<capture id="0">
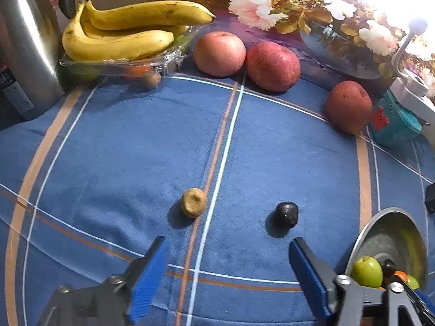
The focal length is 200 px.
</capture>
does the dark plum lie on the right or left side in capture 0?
Right.

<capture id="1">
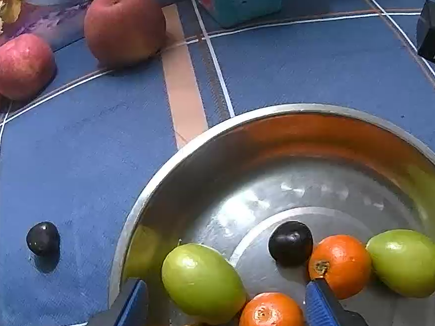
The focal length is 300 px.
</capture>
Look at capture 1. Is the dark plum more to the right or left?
Right.

